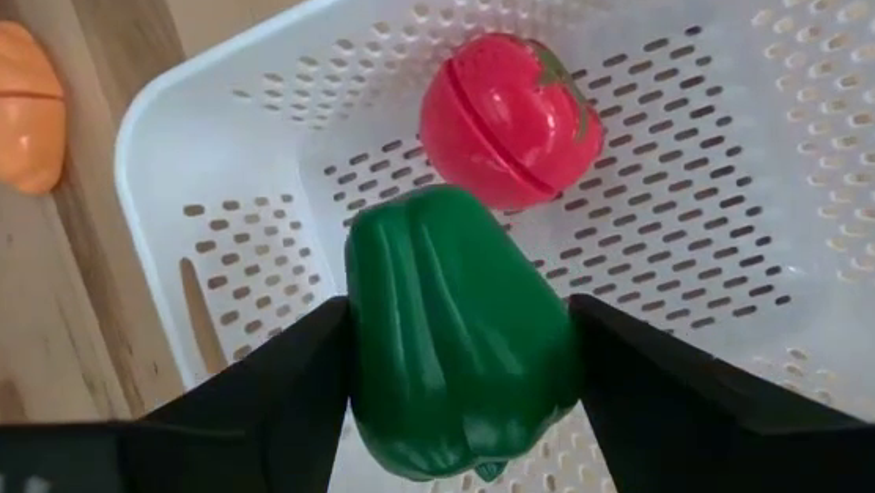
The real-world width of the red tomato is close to 44 mm.
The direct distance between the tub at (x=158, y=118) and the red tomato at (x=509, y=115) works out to 91 mm.
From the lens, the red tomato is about 139 mm away.
